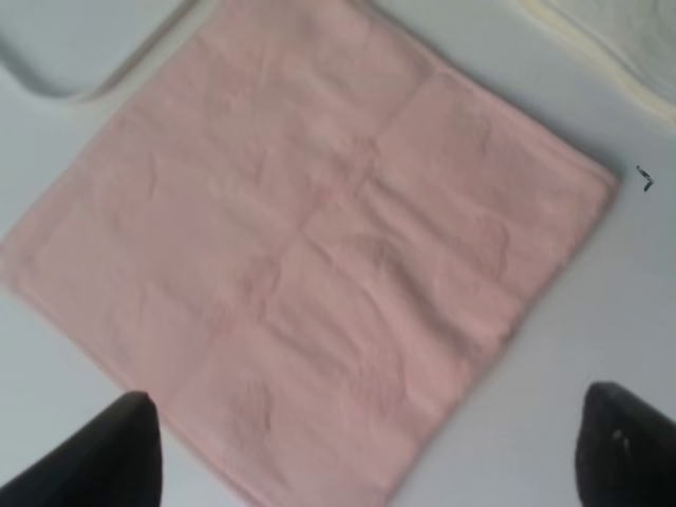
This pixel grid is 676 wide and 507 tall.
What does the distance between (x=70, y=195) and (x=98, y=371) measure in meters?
0.10

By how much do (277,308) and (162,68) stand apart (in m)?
0.16

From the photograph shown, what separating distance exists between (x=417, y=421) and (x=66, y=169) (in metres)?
0.24

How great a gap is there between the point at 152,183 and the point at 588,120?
0.24 m

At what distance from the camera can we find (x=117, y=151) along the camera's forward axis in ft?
1.22

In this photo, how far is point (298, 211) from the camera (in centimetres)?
35.6

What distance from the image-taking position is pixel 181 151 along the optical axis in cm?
36.8

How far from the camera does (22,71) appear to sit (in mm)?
382

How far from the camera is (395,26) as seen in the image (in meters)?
0.37

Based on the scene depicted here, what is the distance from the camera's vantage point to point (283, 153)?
362 mm

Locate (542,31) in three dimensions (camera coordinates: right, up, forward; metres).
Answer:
(0.116, 0.124, 0.366)

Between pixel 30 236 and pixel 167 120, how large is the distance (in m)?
0.10

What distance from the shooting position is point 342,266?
1.138ft

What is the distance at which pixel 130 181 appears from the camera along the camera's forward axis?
14.49 inches

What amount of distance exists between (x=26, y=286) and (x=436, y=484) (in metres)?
0.25

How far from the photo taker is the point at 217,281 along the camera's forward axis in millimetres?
352

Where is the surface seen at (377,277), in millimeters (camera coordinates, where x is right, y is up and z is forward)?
(22, -14, 344)

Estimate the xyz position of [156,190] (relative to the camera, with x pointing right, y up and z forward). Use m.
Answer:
(-0.102, 0.034, 0.365)
